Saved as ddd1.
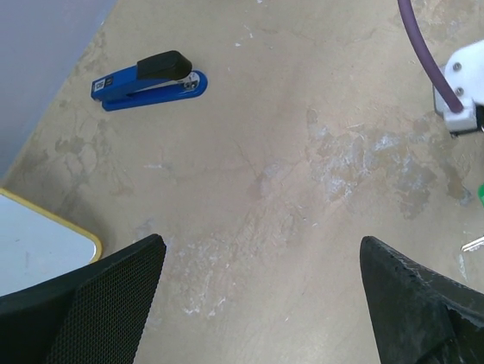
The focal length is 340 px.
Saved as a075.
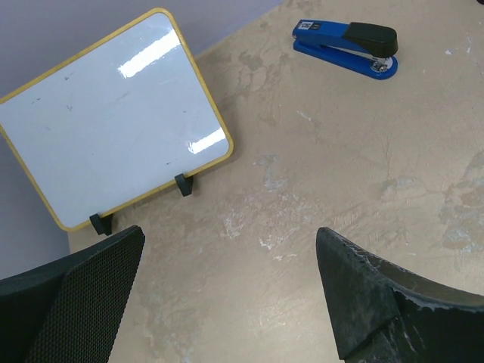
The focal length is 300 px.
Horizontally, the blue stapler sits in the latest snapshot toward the right.
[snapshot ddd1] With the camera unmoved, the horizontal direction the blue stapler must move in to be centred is right.
